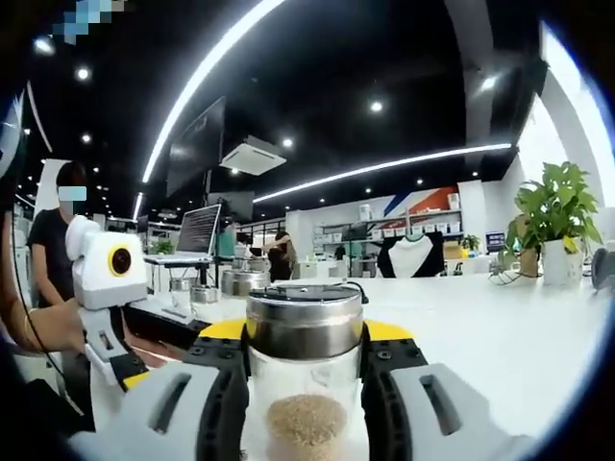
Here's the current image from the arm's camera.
1. Estimate the distance between the camera and the point at [318, 75]. (Unit: cm) A rough figure will do.
196 centimeters.
2. Estimate the distance between the camera and the point at [367, 98]. (Unit: cm) A rough figure will do.
229 centimeters.
3. Estimate the distance between the camera and the point at [356, 246]. (Unit: cm) A rough figure will do.
399 centimeters.
4. Estimate the distance between the camera and the point at [370, 84]. (Unit: cm) A rough figure will do.
203 centimeters.
5. Estimate the distance between the camera and the point at [457, 262]. (Unit: cm) A rough figure will do.
205 centimeters.
6. Estimate the distance between the camera and the point at [310, 156]. (Unit: cm) A rough figure will do.
396 centimeters.
